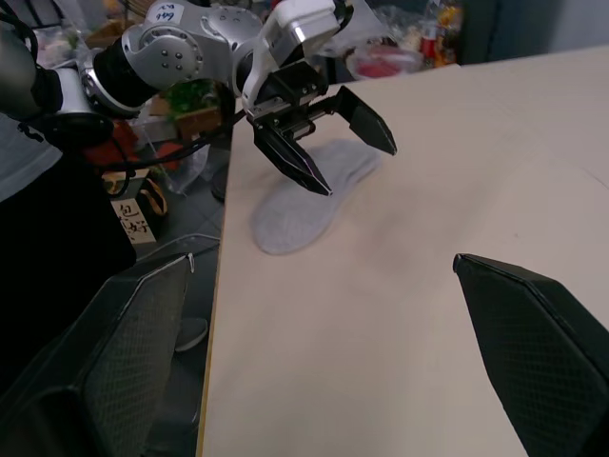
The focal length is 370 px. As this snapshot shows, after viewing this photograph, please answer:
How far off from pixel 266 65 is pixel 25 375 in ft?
0.853

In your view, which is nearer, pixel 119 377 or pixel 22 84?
pixel 119 377

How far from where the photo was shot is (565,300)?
69 mm

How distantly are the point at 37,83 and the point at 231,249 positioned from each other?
8.58 inches

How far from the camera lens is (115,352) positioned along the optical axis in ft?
0.202

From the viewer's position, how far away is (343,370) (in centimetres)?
24.5

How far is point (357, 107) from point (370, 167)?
0.102 meters

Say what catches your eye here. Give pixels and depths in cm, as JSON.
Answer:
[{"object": "sock", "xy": [302, 199], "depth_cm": 40.4}]

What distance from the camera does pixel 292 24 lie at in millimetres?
233

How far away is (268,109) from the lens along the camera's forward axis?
11.91 inches

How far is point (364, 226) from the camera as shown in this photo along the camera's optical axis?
354 mm

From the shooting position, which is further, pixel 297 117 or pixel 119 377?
pixel 297 117

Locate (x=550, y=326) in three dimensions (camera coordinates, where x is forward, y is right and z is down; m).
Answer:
(0.065, 0.045, 0.018)

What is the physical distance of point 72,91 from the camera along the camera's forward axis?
336 mm

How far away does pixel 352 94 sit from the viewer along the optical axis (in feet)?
1.086

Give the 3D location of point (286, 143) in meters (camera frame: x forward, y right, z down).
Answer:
(0.302, -0.010, -0.069)

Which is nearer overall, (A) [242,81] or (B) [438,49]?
(A) [242,81]

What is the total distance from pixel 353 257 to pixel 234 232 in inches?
5.05
